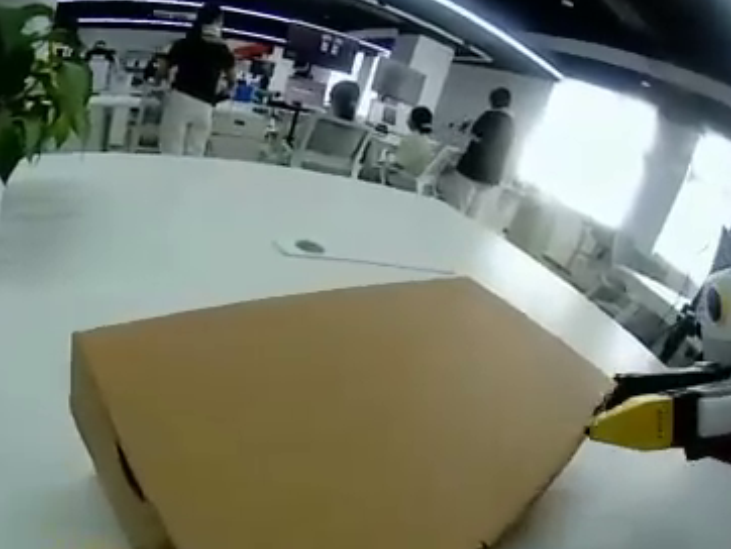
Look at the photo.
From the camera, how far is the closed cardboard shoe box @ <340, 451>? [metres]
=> Estimated at 0.124 metres.
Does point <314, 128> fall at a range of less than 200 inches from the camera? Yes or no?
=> Yes
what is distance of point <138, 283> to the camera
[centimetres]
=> Roughly 36.6 centimetres.
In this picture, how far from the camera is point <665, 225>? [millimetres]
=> About 3678 millimetres.
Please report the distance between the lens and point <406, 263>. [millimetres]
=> The camera is 639 millimetres from point <406, 263>.
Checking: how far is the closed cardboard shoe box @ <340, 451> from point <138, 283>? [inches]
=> 12.7 inches or so.
